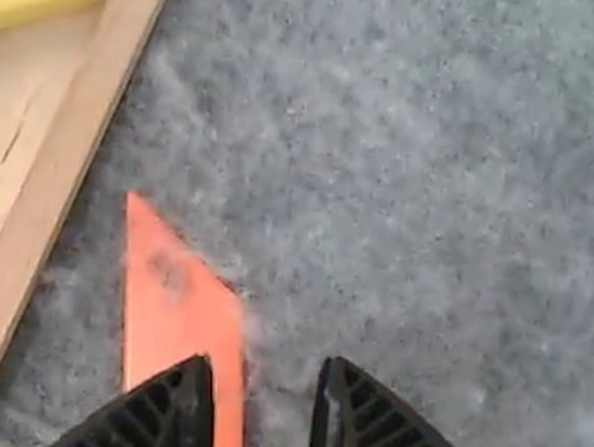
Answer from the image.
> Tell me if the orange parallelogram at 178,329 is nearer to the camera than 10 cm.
nope
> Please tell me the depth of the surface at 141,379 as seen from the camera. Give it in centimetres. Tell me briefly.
It's about 15.9 cm away.
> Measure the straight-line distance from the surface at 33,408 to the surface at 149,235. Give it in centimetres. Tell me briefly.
Just about 4.4 cm.
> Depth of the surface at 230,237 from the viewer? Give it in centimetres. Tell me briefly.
Somewhere near 17.5 cm.
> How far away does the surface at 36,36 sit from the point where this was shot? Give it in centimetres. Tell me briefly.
The depth is 17.1 cm.
